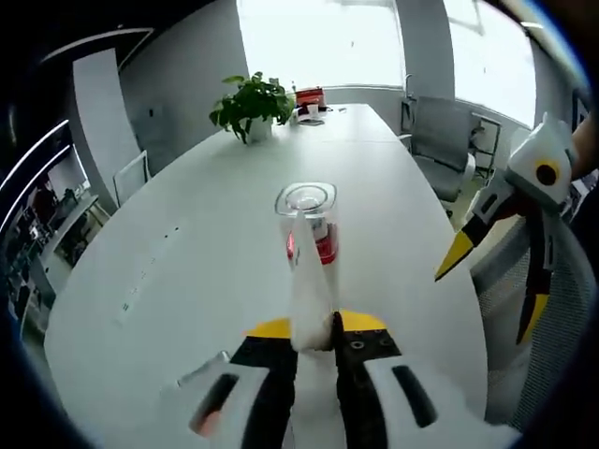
[request] depth of the potted plant located at (251,105)
A rough figure will do.
[reply] 69 centimetres.
[request] depth of the white table located at (187,234)
A rough figure will do.
[reply] 39 centimetres.
[request] depth of point (195,123)
A rough figure will do.
[reply] 221 centimetres.
[request] depth of point (290,64)
A rough figure will do.
[reply] 171 centimetres.
[request] depth of point (197,259)
A rough figure will do.
[reply] 33 centimetres.
[request] depth of point (260,228)
A rough figure will do.
[reply] 37 centimetres.
[request] What's the distance to point (201,314) from the camera position? A rough figure will do.
[reply] 24 centimetres.
